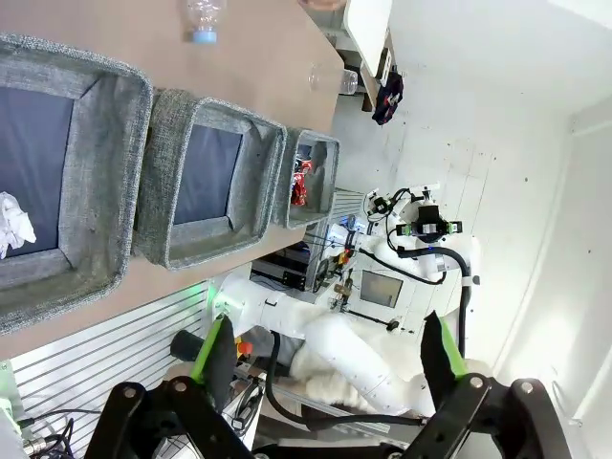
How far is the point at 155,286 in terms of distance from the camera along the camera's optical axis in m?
0.51

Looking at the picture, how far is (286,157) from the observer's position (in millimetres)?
704

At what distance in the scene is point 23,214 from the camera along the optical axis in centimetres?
23.3

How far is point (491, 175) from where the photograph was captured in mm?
3579

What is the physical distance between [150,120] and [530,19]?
8.939 feet

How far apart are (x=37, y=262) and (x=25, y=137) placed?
0.427 ft

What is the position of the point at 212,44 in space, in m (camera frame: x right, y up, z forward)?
(-0.144, 0.286, 0.455)

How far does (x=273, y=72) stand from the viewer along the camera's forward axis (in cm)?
64.6

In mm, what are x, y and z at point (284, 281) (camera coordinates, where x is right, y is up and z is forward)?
(-153, -299, 2190)

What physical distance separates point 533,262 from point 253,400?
11.863 ft

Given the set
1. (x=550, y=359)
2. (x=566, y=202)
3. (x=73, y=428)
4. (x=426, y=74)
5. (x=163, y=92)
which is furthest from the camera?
(x=426, y=74)

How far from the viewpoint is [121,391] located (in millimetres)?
94

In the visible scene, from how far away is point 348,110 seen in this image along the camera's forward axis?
13.161 feet

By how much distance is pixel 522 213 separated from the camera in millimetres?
3473

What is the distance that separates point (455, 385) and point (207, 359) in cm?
8.7

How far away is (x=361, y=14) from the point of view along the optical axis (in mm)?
1055

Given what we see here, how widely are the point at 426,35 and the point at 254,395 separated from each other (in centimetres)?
323.6

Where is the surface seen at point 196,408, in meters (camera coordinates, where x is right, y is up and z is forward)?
(-0.034, -0.052, 0.092)

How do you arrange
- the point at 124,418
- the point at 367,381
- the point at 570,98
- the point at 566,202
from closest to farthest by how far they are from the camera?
the point at 124,418, the point at 367,381, the point at 570,98, the point at 566,202

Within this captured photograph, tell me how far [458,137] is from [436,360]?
4108mm

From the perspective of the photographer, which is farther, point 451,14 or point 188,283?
point 451,14

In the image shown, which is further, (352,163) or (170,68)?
(352,163)

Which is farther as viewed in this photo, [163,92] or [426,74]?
[426,74]
